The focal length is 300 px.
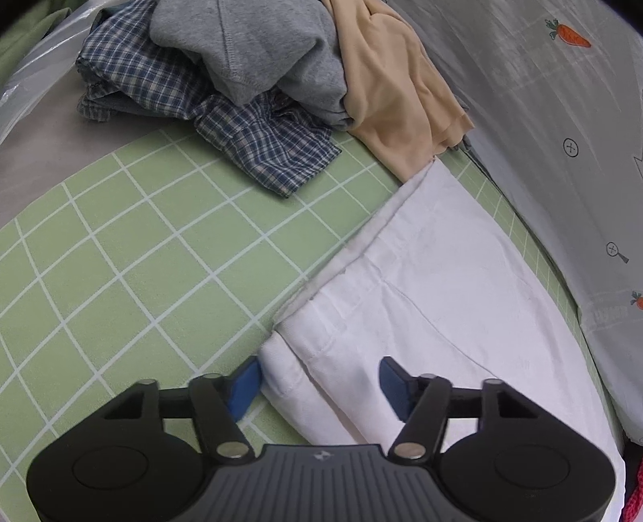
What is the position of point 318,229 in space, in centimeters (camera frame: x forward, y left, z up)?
(22.7, -0.2, 4.5)

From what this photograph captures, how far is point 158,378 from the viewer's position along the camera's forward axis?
0.15 meters

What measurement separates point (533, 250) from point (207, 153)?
46.8 cm

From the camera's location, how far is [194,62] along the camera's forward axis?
0.507ft

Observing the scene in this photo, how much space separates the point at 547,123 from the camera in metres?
0.28

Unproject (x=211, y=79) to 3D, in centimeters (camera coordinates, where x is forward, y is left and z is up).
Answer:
(16.0, 7.1, 14.4)

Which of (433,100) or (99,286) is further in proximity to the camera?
(433,100)

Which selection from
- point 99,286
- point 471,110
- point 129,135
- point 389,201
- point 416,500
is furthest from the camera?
point 471,110

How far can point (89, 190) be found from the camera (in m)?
0.16

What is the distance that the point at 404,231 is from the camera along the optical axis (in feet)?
0.80

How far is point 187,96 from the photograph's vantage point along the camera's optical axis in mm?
167

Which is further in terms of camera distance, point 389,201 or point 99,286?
point 389,201

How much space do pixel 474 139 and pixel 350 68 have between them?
28.3 cm

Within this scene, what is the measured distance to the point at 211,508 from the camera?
1.61 inches

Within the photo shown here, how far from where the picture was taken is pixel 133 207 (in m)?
0.17

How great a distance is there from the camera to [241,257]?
0.19 meters

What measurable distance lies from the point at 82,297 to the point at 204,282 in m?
0.08

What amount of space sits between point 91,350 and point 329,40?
0.28 m

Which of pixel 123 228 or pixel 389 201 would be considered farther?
pixel 389 201

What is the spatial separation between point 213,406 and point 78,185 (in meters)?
0.20

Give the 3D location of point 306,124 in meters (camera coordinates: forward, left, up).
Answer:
(0.252, 0.008, 0.154)

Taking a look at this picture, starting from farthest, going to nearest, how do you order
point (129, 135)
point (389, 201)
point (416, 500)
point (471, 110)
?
point (471, 110) > point (389, 201) > point (129, 135) > point (416, 500)

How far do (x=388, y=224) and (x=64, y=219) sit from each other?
25.1cm
